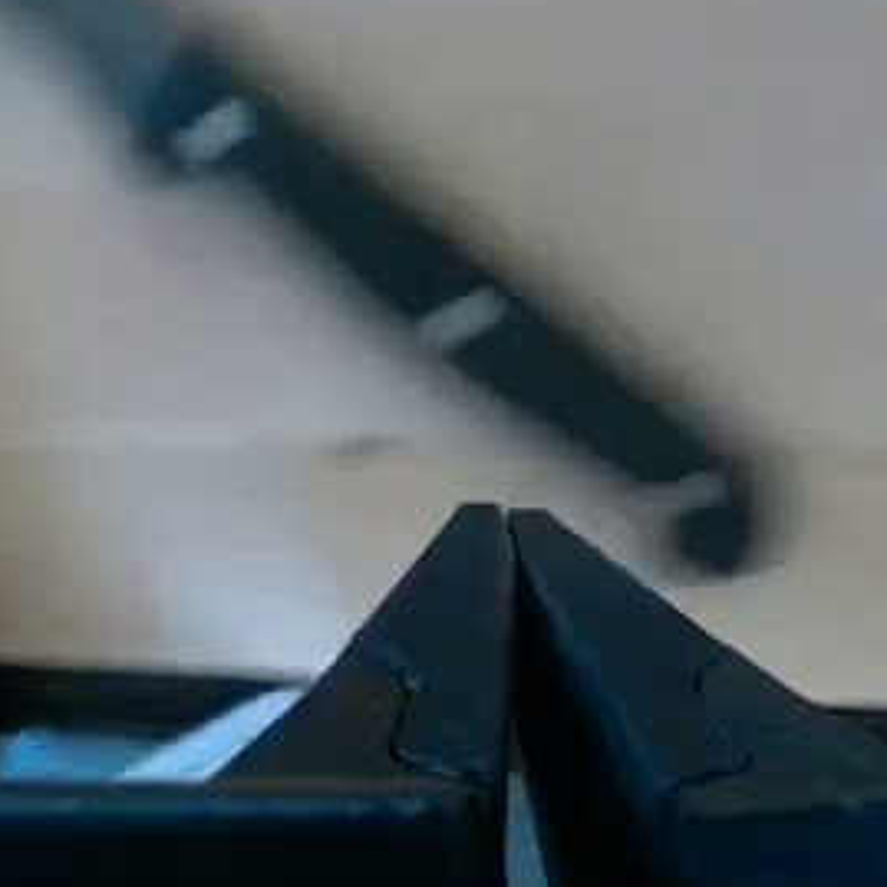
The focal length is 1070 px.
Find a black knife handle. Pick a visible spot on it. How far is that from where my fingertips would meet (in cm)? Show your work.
Where the fingertips would meet: pixel (494, 558), depth ≈ 11.0 cm
Black knife handle: pixel (215, 126), depth ≈ 15.0 cm
Forward = object depth − fingertip depth = 15.0 − 11.0 = 4.0 cm
Right of the fingertips ≈ -3.5 cm
Down from the fingertips ≈ -5.4 cm
Distance = √(forward² + right² + down²) = √(4.0² + (-3.5)² + (-5.4)²) = 7.6 cm
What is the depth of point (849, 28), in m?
0.124
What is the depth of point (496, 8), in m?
0.132
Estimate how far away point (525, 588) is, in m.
0.085
